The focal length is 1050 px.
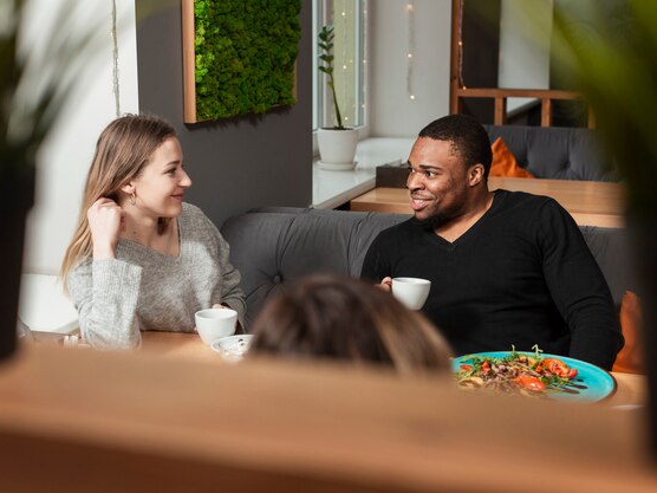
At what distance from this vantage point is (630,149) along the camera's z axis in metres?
0.39

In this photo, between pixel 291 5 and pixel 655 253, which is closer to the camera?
pixel 655 253

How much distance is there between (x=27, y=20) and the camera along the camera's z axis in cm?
48

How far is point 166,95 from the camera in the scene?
3.02m

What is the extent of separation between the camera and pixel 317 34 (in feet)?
18.1

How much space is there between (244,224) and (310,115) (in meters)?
0.89

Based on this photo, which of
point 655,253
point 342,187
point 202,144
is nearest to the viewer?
point 655,253

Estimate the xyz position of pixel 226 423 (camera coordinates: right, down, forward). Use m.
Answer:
(-0.04, 0.07, 0.40)

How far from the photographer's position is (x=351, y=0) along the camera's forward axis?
6.02m

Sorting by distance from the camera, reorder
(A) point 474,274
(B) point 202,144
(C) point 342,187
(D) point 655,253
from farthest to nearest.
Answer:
(C) point 342,187 → (B) point 202,144 → (A) point 474,274 → (D) point 655,253

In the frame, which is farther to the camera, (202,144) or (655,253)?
(202,144)

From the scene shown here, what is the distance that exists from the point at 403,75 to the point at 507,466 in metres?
6.09

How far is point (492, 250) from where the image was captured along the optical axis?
262cm

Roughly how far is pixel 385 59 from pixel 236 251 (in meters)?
3.22

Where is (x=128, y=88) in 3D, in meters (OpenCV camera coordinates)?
(-0.55, -0.44, 2.88)

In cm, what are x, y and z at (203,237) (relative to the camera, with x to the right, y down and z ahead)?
(-32, -2, 268)

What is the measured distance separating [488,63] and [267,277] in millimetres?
4590

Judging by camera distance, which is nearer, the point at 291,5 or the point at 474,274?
the point at 474,274

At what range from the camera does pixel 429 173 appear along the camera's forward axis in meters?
2.78

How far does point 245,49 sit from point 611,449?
3142mm

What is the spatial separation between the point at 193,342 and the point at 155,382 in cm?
175

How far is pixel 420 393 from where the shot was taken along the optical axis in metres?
0.43

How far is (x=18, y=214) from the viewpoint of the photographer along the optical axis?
0.53 metres
